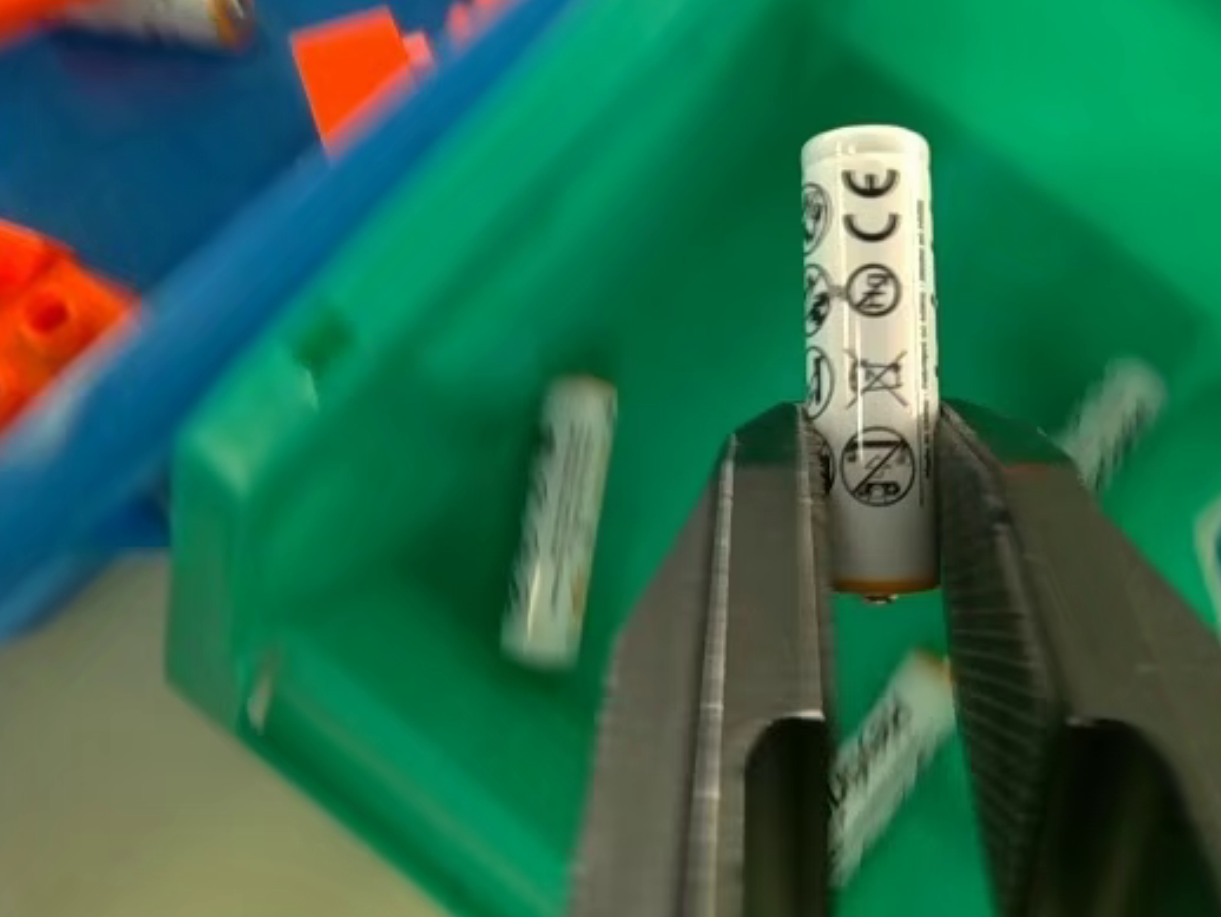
need width of the slim silver-white cylindrical battery @ (870, 361)
about 0.5 inches
Sanity check: how long is the slim silver-white cylindrical battery @ (870, 361) really?
about 1.9 inches
